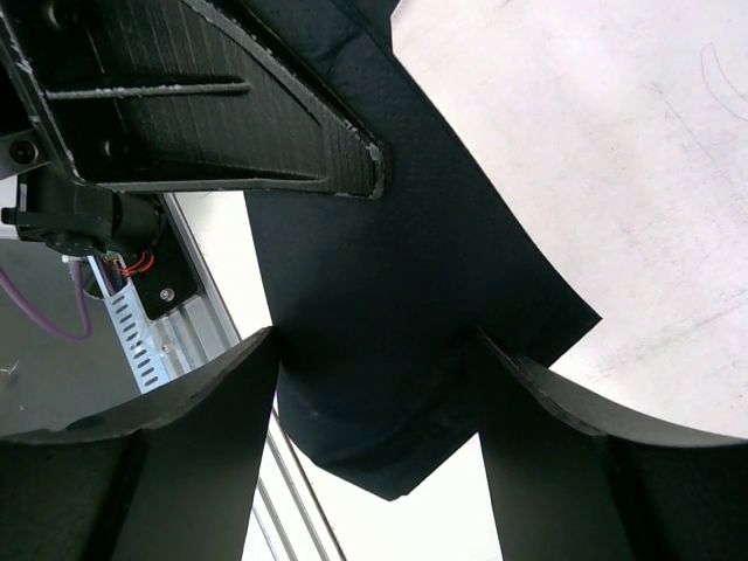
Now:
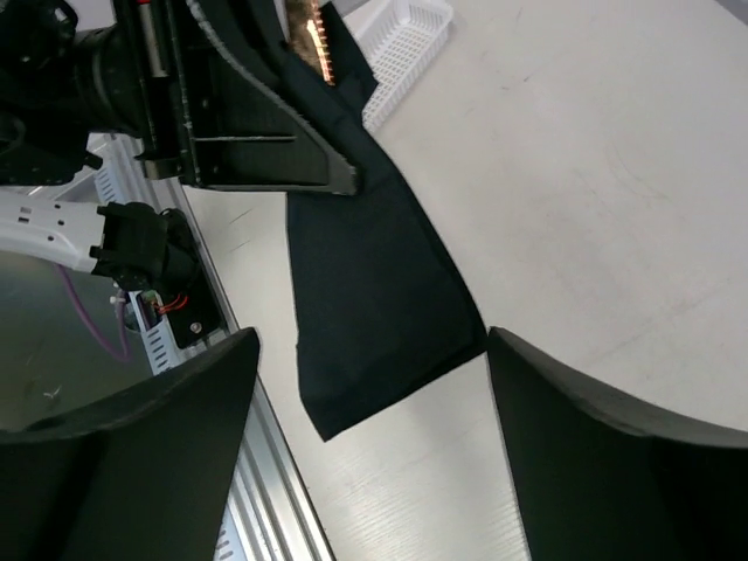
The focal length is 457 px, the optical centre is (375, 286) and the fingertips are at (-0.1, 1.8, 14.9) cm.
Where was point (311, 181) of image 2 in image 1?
[291, 171]
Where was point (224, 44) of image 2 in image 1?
out of view
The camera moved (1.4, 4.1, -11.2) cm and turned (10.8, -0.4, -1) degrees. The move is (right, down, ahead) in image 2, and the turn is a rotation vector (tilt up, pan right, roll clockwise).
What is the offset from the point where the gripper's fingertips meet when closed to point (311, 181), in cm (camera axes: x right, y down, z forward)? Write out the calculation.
In image 1: (291, 171)
Lens distortion: small
Corrected for the turn = (291, 171) rotated by (-10.8, 0.4, 1) degrees = (298, 258)
Parallax in y = 258 - 181 = 77 px
Pixels from centre = 258 - 286 = -28 px
Depth = (focal length * move down - pixels from centre * move ahead) / parallax = (457 * 4.1 - (-28) * (-11.2)) / 77 = (1873.7 - 313.6) / 77 = 1560.1 / 77 = 20.3 cm
Right of the camera = (x - centre x) * depth / focal length = (311 - 375) * 20.3 / 457 = -2.8 cm
Down from the camera = (y - centre y) * depth / focal length = (181 - 286) * 20.3 / 457 = -4.7 cm
From the fingertips = (right, down, depth) - fingertips = (-2.8, -4.7, 20.3) - (-0.1, 1.8, 14.9) = (-2.7, -6.5, 5.4) cm
Between the fingers? no
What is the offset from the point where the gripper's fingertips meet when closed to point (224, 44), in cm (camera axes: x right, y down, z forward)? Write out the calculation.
In image 1: out of view, so can't triangulate
Estimated depth ≈ 19.1 cm
Right of the camera = (x - centre x) * depth / focal length = (224 - 375) * 19.1 / 457 = -6.3 cm
Down from the camera = (y - centre y) * depth / focal length = (44 - 286) * 19.1 / 457 = -10.1 cm
From the fingertips = (right, down, depth) - fingertips = (-6.3, -10.1, 19.1) - (-0.1, 1.8, 14.9) = (-6.2, -11.9, 4.2) cm
Between the fingers? no
